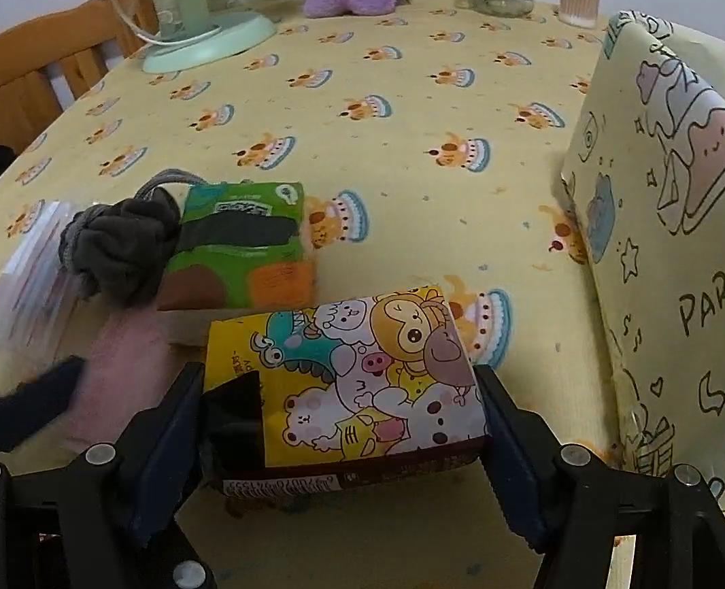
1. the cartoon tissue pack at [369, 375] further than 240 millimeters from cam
no
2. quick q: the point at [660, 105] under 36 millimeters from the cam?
no
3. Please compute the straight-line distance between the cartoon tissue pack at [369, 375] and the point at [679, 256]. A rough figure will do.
87 millimeters
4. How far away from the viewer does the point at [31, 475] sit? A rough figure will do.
64 millimeters
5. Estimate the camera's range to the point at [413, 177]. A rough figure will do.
211 millimeters
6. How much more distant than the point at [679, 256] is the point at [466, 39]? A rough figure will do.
270 millimeters
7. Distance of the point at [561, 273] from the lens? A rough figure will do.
163 millimeters
